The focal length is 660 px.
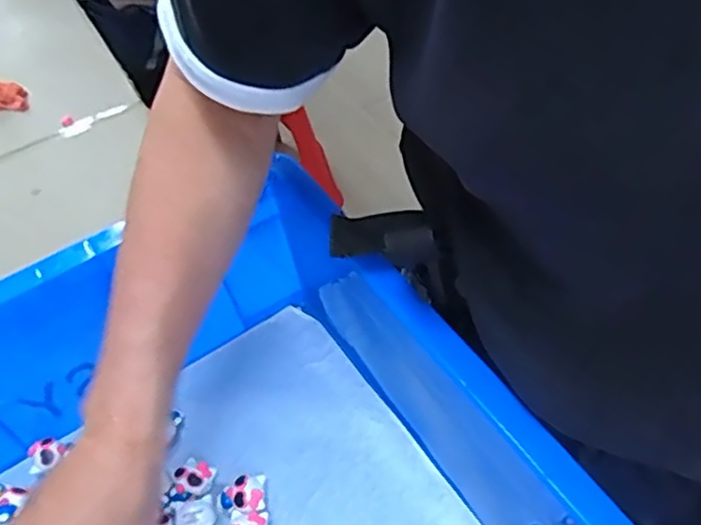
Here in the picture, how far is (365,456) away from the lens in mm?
462

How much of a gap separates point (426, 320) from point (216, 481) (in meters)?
0.20

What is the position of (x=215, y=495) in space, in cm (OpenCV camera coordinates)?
(-9.2, 16.1, 44.8)

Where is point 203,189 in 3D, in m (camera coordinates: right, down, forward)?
(-0.081, -0.039, 0.377)

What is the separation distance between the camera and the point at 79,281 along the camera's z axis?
43.4cm

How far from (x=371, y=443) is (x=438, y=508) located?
68 mm

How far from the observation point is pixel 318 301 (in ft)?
1.81

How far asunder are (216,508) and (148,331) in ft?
0.52

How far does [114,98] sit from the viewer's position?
802 mm

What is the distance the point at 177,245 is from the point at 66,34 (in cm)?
68.5

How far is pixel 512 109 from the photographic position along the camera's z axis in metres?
0.21

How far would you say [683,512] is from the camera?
355 millimetres

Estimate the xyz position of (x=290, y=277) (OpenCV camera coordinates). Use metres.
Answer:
(-0.047, 0.013, 0.538)

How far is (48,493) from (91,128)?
522 millimetres

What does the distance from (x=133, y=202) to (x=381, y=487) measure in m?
0.25

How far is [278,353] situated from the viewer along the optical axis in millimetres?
531

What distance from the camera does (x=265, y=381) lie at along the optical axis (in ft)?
1.68

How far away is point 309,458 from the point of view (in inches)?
18.34
